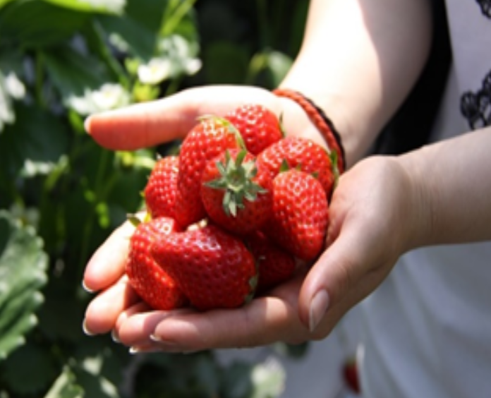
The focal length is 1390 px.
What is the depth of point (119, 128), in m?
0.685
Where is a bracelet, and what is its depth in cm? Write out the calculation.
Position in the image: (318, 123)
Edges: (283, 88), (345, 166)
Size in pixels = √((345 − 283)² + (166 − 88)²) = 100 px
Physical size ≈ 4.9 cm
Distance from the camera = focal length × physical size ÷ size in pixels = 1390 × 4.9 ÷ 100 = 68.1 cm
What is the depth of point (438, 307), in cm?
71.0
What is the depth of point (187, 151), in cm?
63.6
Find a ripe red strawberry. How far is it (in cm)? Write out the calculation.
Position in the image: (197, 160)
Edges: (179, 222), (219, 118)
Size in pixels = √((219 − 179)² + (222 − 118)²) = 111 px
Physical size ≈ 5.1 cm
Distance from the camera = focal length × physical size ÷ size in pixels = 1390 × 5.1 ÷ 111 = 63.9 cm
